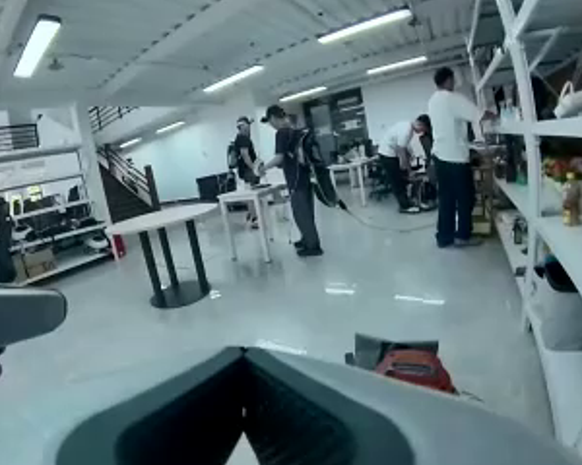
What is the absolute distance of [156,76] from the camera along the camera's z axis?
3.911 m

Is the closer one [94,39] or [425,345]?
[425,345]

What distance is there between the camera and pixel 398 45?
4588 mm

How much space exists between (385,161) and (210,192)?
107.98 inches

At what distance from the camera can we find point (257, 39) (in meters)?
3.724

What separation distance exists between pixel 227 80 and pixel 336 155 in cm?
223.6

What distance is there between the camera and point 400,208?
13.623 feet

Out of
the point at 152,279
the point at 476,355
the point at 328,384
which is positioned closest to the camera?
the point at 328,384

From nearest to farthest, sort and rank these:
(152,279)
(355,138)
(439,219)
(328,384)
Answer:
(328,384) → (152,279) → (439,219) → (355,138)

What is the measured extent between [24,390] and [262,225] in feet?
7.704

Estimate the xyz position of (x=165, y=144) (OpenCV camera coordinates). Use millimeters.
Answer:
(-2169, -1536, 4673)

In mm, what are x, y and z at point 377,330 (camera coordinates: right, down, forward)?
(490, 552, 1635)

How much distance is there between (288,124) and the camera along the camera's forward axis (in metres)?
2.720

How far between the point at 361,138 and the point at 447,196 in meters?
2.837

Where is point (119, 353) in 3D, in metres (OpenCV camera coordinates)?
(-1.068, 0.802, 1.630)

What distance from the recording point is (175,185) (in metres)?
4.721

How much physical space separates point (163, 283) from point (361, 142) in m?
3.925

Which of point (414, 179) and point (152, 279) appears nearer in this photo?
point (152, 279)

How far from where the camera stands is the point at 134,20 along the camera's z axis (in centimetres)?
238.9

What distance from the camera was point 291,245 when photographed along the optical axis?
3.456 meters

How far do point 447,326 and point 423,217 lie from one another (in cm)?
231.8

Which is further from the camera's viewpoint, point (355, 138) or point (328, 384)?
point (355, 138)

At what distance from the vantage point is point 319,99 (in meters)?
4.915
